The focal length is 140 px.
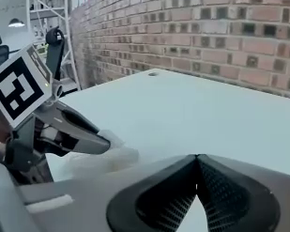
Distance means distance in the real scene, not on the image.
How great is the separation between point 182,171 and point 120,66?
1158 mm

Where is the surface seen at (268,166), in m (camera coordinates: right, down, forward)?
(0.197, 0.100, 0.180)

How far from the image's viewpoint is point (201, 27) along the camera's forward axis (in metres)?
0.481

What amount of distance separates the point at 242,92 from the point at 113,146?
44.1 cm

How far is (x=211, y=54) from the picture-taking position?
503 millimetres

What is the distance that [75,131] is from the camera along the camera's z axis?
0.215m

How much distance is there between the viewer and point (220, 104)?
1.233 ft

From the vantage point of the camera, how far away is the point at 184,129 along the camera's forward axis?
12.49 inches

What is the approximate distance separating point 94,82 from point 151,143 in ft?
5.645

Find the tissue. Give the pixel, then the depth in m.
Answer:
[112, 154], 0.291 m

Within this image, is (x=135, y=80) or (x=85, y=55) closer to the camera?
(x=135, y=80)

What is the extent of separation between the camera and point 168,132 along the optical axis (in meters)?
0.318

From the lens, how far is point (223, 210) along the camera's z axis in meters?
0.068

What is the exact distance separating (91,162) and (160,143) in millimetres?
137

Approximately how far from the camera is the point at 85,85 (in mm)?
2236

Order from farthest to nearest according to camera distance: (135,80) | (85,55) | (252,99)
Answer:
(85,55) → (135,80) → (252,99)

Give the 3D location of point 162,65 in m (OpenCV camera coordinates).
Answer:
(0.090, -0.281, 0.759)

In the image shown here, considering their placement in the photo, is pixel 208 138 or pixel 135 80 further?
pixel 135 80
